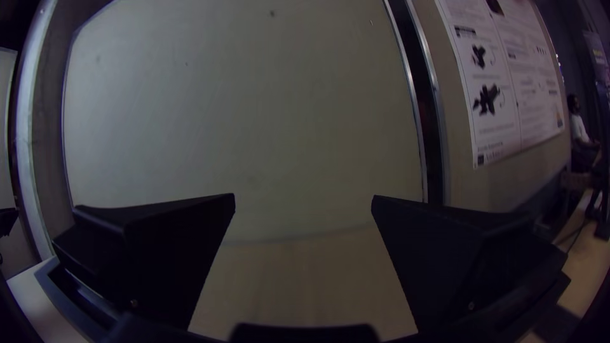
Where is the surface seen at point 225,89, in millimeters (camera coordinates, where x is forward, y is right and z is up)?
(580, -221, 156)

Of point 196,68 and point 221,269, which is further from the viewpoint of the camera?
point 196,68

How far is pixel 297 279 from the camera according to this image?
37.4 cm

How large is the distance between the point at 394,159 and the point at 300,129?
11.00 inches

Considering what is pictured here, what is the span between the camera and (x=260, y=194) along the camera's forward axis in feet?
1.90

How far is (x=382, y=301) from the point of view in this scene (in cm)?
26.4

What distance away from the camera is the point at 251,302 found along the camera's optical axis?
1.008ft

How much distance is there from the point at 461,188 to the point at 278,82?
0.67 m

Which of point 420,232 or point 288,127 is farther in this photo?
point 288,127

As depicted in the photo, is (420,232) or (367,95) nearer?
(420,232)

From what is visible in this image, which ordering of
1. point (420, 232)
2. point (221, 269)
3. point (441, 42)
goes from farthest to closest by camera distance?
point (441, 42) > point (221, 269) > point (420, 232)

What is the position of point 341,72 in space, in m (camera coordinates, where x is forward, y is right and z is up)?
(0.582, 0.105, 0.204)

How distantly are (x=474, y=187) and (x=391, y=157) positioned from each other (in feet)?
1.19

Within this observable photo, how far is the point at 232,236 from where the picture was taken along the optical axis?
57.5 cm

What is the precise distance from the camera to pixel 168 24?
22.76 inches

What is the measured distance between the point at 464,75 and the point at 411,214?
749 millimetres

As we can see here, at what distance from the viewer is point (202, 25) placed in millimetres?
580

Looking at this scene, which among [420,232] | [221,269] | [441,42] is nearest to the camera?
[420,232]

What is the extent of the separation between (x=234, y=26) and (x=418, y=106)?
0.61m

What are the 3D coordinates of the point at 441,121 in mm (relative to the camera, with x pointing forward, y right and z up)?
(568, 420, 71)

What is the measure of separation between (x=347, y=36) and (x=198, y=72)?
0.46 m

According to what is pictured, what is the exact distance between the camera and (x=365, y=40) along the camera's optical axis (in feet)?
1.92

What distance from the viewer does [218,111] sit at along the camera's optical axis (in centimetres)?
57.9
